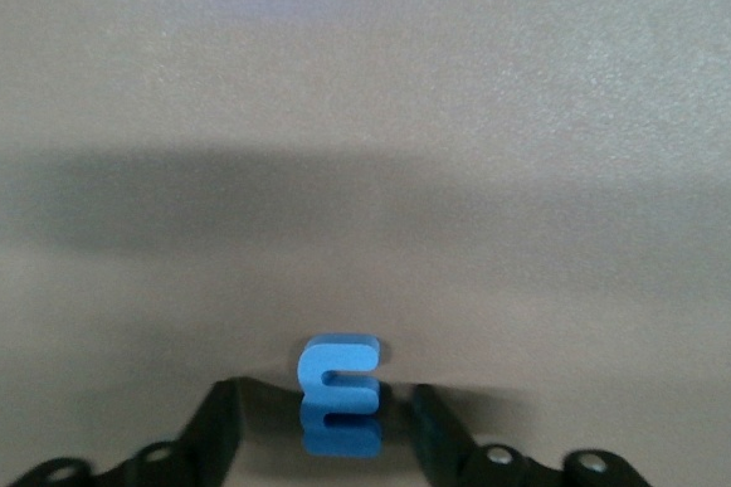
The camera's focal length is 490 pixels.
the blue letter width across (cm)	2.3
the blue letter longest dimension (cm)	3.8
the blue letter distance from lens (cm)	14.5
